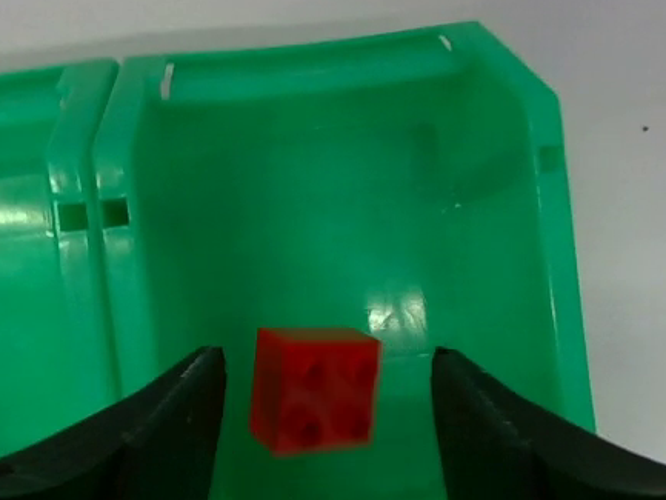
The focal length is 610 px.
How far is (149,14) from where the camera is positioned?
230 millimetres

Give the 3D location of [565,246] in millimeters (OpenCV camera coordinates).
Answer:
(60, -1, 156)

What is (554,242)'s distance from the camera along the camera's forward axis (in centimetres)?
15.6

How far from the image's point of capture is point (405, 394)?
227mm

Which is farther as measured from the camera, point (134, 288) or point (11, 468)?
point (134, 288)

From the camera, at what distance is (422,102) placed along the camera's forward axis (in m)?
0.209

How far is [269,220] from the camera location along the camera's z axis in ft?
0.741

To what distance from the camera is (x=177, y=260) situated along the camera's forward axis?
21.5 cm

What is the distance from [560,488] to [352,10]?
0.208 metres

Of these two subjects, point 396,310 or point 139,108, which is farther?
point 396,310

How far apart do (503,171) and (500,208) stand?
12 mm

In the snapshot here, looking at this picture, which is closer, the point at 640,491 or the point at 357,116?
the point at 640,491

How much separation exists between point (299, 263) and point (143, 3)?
0.374 ft

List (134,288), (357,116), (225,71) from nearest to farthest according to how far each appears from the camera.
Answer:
(134,288) < (225,71) < (357,116)

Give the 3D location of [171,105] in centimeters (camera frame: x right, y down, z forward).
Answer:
(-4.9, -4.4, 18.4)

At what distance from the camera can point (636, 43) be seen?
244 millimetres

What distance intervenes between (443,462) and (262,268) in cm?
11.4

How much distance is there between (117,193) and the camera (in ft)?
0.489

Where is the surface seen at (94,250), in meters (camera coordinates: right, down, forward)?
(-0.058, 0.000, 0.147)

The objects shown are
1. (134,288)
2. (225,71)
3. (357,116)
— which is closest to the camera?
(134,288)

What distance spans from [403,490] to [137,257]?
0.139m

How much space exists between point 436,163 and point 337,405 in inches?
4.07

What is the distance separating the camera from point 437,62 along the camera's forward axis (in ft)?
0.638
